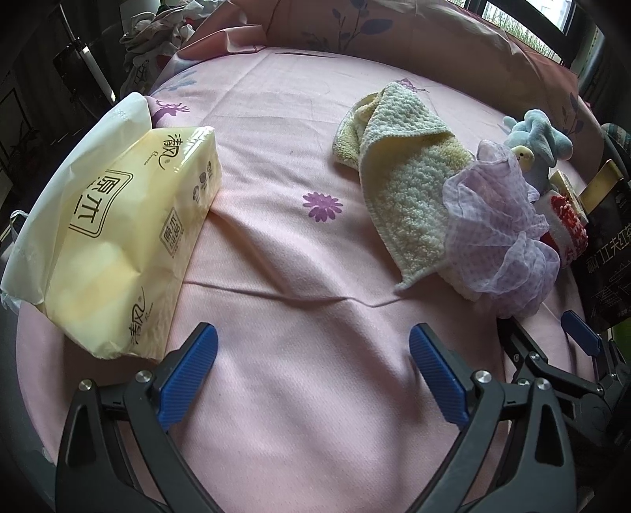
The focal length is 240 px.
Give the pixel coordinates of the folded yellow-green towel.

[402, 166]

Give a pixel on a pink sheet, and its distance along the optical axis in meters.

[300, 130], 0.180 metres

